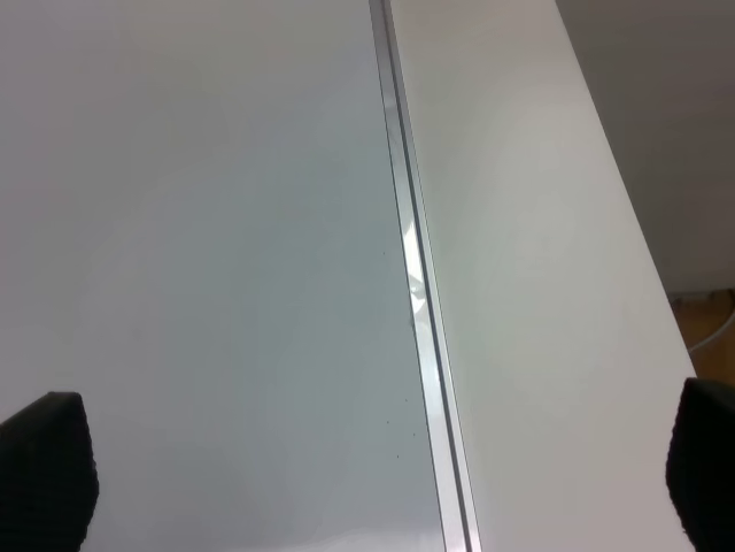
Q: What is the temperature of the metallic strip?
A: The temperature of the metallic strip cannot be determined from the photo.
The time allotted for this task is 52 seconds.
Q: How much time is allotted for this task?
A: The time allotted for this task is 52 seconds.
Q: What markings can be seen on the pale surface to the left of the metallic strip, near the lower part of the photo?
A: A few tiny dark specks can be seen on the surface.
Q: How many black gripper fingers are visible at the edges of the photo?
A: Two black gripper fingers are visible.
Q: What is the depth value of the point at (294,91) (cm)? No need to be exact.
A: 63 centimetres.
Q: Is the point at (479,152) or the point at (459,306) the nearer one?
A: The point at (459,306).
